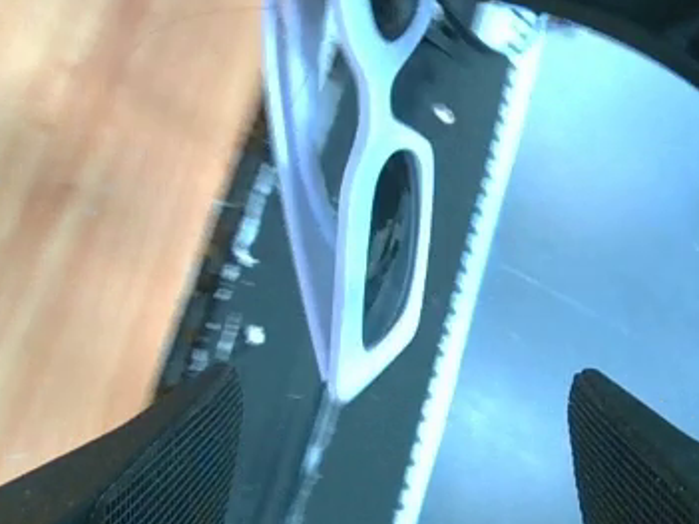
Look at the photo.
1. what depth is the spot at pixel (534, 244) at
18.4 in
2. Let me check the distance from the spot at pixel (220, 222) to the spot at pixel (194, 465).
9.8 in
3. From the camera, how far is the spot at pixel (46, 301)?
12.6 in
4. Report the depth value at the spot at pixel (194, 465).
4.6 in
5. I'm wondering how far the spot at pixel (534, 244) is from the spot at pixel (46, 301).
10.2 in
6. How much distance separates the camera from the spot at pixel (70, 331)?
12.7 in
